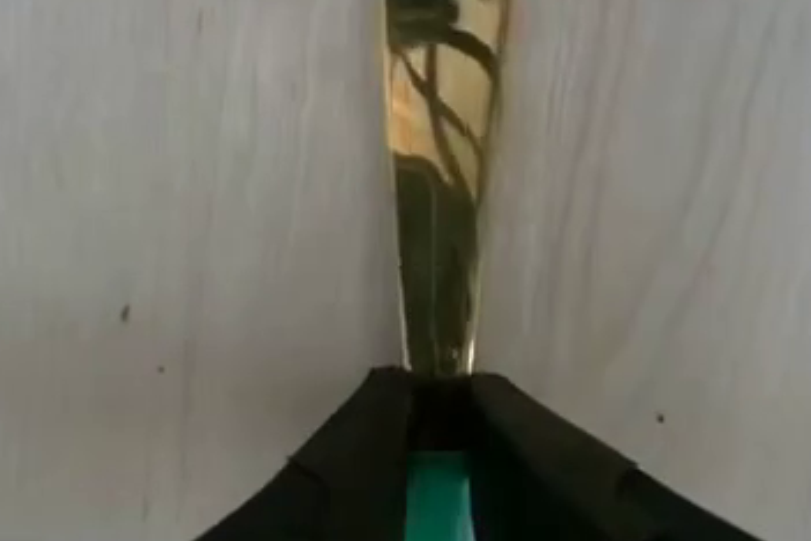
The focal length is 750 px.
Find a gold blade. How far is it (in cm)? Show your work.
Pixel: (442, 114)
Opposite edges: (387, 114), (493, 117)
Size in pixels = sqrt((493 - 387)^2 + (117 - 114)^2) = 106 px
True size ≈ 1.3 cm
Depth = focal length * true size / size in pixels = 750 * 1.3 / 106 = 9.2 cm
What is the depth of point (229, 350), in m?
0.095
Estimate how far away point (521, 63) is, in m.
0.092
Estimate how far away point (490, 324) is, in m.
0.093
